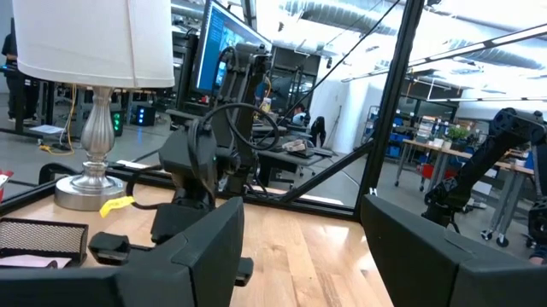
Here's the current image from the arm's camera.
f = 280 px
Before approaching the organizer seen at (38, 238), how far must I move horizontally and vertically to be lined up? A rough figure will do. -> left: 33 cm and down: 17 cm
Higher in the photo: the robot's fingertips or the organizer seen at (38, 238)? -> the robot's fingertips
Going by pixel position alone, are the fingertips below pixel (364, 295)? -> no
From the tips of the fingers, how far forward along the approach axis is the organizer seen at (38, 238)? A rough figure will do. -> 21 cm
